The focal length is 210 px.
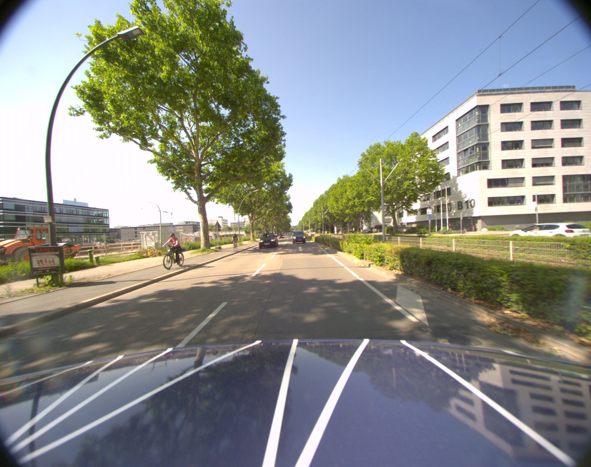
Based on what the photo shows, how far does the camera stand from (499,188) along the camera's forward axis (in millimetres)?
37298

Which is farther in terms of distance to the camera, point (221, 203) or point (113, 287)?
point (221, 203)

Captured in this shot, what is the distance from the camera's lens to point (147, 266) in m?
11.8

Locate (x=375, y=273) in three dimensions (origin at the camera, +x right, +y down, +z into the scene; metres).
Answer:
(3.16, 1.60, 8.29)

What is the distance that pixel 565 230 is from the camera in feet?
43.0

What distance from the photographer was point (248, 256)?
54.8 feet

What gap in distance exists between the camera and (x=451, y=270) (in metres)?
4.82

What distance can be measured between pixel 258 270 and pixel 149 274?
4871mm

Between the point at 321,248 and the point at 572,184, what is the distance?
51.7 meters

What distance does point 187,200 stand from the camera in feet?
65.6

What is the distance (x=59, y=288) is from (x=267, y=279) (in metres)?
6.67

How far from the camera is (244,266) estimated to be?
36.9ft

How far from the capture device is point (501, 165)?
122ft

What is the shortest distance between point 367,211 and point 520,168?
3697 cm

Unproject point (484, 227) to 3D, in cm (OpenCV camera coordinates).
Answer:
(3399, -108, 3754)

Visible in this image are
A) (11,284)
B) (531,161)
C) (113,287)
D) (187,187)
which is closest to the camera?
(113,287)

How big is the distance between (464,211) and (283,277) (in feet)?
155

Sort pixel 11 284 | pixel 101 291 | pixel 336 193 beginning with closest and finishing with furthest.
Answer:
pixel 101 291, pixel 11 284, pixel 336 193

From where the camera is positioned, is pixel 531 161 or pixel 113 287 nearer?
pixel 113 287

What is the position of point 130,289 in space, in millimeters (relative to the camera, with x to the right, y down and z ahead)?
(-5496, 1860, 6960)

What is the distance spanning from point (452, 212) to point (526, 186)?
11.2 metres

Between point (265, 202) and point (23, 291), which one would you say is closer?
point (23, 291)

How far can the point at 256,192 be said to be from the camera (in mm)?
38850
